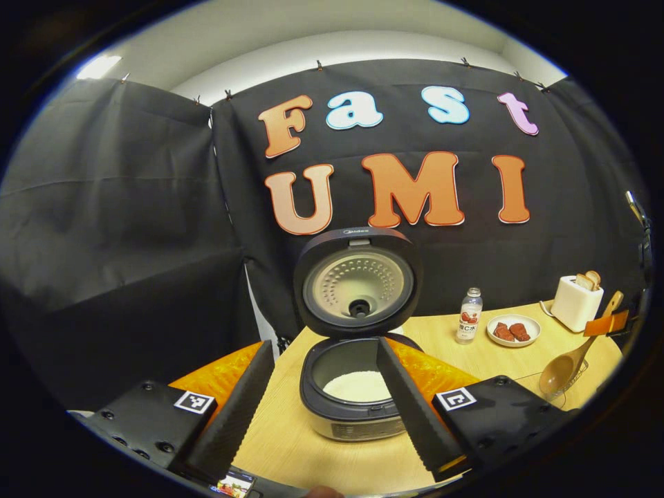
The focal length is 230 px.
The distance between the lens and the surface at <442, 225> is seventy-four centimetres.
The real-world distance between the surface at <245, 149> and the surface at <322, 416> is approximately one hundred twenty-three centimetres.
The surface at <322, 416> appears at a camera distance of twenty-three centimetres.
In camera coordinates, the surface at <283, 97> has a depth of eighty-four centimetres.
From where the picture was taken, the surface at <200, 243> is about eighty-two centimetres away.
